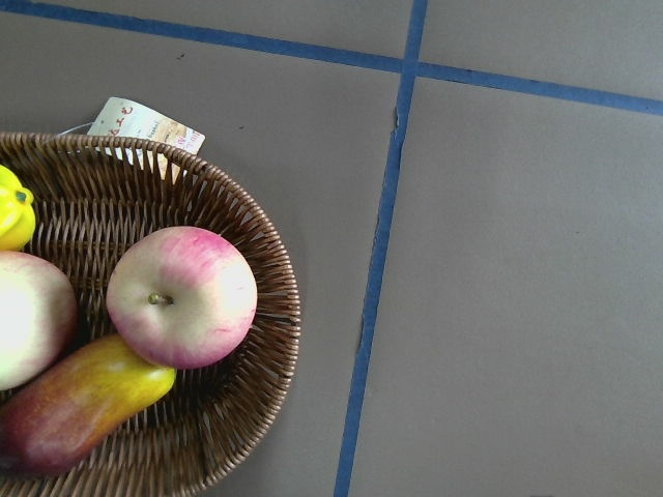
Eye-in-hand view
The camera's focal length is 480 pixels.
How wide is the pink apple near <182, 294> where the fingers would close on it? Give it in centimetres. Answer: 7.9 centimetres
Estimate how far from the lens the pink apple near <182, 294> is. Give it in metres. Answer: 0.252 metres
